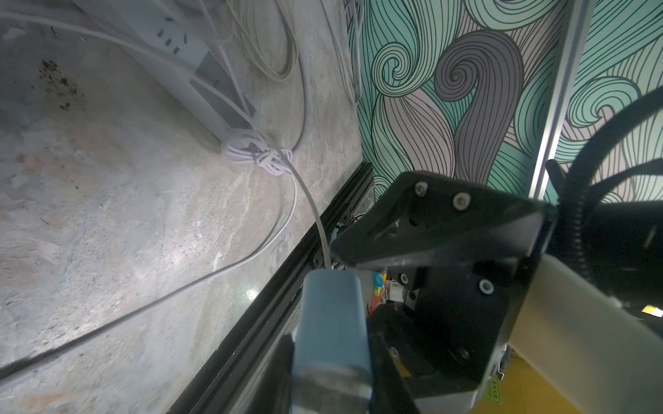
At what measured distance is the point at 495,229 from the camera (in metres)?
0.092

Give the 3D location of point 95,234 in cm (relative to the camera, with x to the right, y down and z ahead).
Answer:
(-17.4, 1.6, 17.4)

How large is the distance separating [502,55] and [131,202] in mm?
674

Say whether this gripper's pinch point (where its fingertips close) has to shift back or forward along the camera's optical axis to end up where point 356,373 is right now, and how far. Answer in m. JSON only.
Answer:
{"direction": "back", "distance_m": 0.018}

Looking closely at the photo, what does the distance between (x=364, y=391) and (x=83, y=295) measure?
21.3 centimetres

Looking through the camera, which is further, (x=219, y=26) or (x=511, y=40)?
(x=511, y=40)

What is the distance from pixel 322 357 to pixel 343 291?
30mm

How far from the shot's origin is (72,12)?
6.17 inches

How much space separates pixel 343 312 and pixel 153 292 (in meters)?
0.202

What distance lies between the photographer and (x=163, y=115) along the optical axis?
0.208 metres

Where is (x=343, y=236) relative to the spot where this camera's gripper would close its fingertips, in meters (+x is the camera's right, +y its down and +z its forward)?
(0.007, -0.040, 0.006)

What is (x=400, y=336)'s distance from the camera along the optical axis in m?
0.141

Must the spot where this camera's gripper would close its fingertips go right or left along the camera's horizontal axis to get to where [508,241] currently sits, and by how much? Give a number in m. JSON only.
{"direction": "right", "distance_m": 0.075}

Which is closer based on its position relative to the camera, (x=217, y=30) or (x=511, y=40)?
(x=217, y=30)

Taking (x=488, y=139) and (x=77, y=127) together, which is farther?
(x=488, y=139)

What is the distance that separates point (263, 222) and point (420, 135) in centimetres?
50.1

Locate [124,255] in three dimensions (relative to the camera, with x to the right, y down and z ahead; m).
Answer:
(-0.166, 0.034, 0.190)

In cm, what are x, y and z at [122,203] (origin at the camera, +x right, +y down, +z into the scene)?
(-16.5, -0.6, 18.7)

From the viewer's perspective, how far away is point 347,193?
55.7 centimetres

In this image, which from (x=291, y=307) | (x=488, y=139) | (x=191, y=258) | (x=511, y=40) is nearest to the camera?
(x=191, y=258)

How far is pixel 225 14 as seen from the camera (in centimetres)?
25.1

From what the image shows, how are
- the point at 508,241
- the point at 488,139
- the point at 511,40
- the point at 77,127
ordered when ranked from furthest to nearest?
the point at 488,139, the point at 511,40, the point at 77,127, the point at 508,241

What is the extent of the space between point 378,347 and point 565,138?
682 millimetres

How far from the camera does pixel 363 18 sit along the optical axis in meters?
0.549

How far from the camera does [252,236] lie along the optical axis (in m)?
0.307

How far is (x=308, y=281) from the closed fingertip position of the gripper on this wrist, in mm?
26

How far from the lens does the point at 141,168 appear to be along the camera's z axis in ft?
0.643
